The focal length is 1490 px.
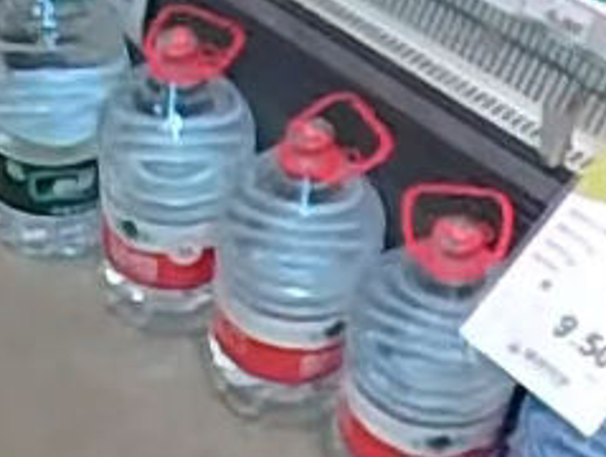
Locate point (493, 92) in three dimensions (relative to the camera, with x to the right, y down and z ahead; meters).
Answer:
(0.170, -0.122, 1.347)

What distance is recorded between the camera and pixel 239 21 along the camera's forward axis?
1407 mm

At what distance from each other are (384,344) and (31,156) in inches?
17.12

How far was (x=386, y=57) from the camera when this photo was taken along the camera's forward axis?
1.399m

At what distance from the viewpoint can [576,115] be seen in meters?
1.268

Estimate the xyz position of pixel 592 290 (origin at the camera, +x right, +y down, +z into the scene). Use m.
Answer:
(0.214, 0.046, 1.133)

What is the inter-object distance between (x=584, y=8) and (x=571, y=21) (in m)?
0.019

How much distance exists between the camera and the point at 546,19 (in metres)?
1.323

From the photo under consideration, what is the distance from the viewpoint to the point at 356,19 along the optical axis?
4.581 ft

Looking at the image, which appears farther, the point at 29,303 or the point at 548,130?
the point at 29,303

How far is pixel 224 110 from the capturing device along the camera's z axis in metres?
1.468

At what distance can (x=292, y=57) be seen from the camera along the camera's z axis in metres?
1.407

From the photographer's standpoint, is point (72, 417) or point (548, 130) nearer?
point (548, 130)

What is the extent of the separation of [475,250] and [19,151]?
20.19 inches

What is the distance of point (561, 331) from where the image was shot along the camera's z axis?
1127 millimetres

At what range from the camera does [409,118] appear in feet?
4.291

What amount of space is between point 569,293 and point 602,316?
3.0cm

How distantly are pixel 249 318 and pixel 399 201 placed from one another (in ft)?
0.613

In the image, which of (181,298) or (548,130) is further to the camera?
(181,298)

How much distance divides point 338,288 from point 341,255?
45 millimetres

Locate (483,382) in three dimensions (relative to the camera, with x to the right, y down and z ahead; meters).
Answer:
(0.152, 0.130, 1.290)
